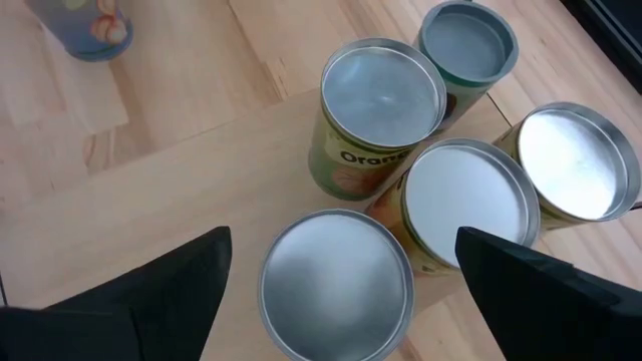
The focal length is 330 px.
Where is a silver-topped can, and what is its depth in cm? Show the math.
Location: (572, 150)
Endpoints: (541, 107), (606, 220)
Size in the image = √((606 - 541)² + (220 - 107)²) = 130 px
True size ≈ 6.7 cm
Depth = focal length × true size / size in the image = 330 × 6.7 / 130 = 17.0 cm
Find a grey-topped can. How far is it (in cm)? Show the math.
Location: (466, 40)
Endpoints: (421, 27), (484, 93)
Size in the image = √((484 - 421)² + (93 - 27)²) = 91 px
True size ≈ 5.9 cm
Depth = focal length × true size / size in the image = 330 × 5.9 / 91 = 21.4 cm
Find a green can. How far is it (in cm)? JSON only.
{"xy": [382, 110], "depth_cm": 17.0}
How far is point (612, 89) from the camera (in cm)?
37.7
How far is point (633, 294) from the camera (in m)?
0.062
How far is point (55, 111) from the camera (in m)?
0.299
